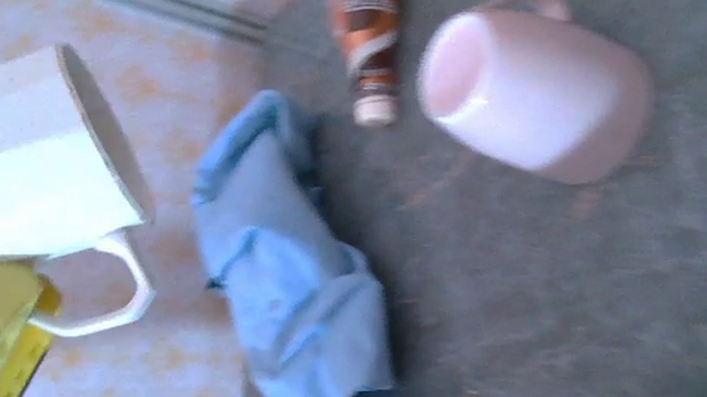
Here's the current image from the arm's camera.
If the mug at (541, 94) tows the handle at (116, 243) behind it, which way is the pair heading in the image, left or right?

right

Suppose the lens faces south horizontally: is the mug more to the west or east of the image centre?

west

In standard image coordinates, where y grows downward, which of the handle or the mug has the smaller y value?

the mug

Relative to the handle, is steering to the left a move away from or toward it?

toward

